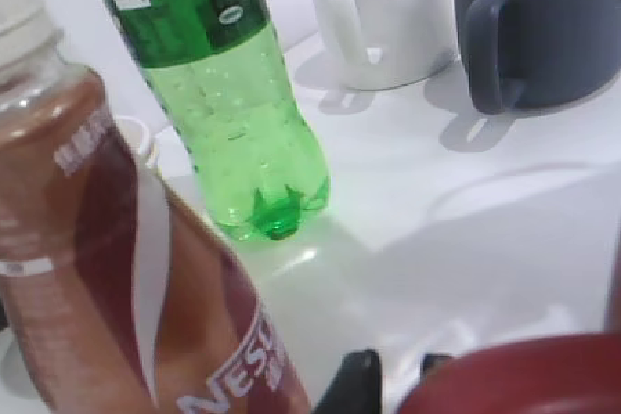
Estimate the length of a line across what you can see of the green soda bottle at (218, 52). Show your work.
Physical size ≈ 5.5 cm
Edge pixels: (150, 86), (273, 26)
Apparent size = sqrt((273 - 150)^2 + (86 - 26)^2) = 137 px
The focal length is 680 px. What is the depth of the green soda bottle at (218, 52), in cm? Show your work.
Distance = focal length * physical size / apparent size = 680 * 5.5 / 137 = 27.3 cm
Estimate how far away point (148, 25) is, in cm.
25.3
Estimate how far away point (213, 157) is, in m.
0.293
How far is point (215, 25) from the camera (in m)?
0.257
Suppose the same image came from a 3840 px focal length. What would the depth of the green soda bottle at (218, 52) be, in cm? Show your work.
Distance = focal length * physical size / apparent size = 3840 * 5.5 / 137 = 154.2 cm
